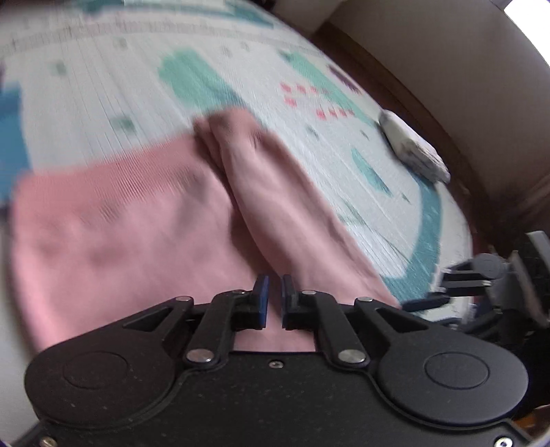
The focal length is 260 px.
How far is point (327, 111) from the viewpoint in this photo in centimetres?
44.0

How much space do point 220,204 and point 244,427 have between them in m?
0.160

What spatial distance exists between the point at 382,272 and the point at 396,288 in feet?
0.097

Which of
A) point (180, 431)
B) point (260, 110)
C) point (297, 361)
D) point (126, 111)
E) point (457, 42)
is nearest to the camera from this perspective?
point (180, 431)

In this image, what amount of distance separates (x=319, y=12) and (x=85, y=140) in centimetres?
133.6

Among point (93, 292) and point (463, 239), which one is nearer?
point (93, 292)

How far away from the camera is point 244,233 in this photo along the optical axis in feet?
0.595

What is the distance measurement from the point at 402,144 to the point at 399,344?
527 mm

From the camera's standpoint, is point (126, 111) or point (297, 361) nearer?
point (297, 361)

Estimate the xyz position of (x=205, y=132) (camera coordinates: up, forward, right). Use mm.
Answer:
(79, 210, -61)

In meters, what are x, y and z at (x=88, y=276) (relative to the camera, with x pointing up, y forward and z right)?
(-0.031, 0.113, -0.104)

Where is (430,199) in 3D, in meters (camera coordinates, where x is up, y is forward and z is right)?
(0.057, 0.541, 0.382)

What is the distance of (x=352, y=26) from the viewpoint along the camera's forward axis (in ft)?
3.733

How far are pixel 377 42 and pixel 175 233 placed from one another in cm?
155.1

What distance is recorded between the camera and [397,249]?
1.047 feet

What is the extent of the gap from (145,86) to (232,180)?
15.9 cm

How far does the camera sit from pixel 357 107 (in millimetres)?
586

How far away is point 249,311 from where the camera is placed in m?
0.096

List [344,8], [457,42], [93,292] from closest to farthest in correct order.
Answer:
[93,292], [457,42], [344,8]

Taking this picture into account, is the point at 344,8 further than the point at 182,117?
Yes

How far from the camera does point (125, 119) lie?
187mm

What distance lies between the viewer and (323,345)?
69 mm

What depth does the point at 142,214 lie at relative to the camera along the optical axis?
0.152 m
